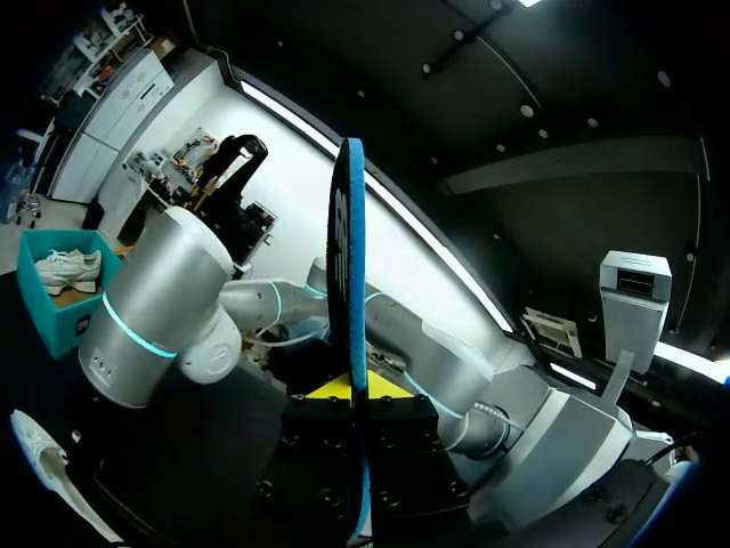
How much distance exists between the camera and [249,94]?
2.23m

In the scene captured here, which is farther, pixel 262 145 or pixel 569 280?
pixel 569 280

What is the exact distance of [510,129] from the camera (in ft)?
5.20

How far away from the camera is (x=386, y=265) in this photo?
3.36 m

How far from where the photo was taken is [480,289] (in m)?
3.49

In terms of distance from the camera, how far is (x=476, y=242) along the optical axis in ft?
10.87

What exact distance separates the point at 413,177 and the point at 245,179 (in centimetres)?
206.8

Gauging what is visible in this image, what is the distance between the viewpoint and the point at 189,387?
0.52 meters

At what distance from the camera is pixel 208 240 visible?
0.553 feet

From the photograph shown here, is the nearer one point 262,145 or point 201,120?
point 262,145

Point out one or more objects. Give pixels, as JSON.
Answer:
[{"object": "insole", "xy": [348, 264]}]

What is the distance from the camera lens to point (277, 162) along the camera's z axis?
8.981 ft

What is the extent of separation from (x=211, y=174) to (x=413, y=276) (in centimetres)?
293.6

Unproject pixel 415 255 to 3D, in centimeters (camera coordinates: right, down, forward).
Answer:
(77.6, -36.3, 349.9)

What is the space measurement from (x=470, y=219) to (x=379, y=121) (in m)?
1.89

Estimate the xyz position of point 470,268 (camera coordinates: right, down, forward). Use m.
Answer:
(1.600, -0.162, 3.354)

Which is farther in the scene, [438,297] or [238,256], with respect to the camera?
[438,297]

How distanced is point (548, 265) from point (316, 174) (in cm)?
349.9
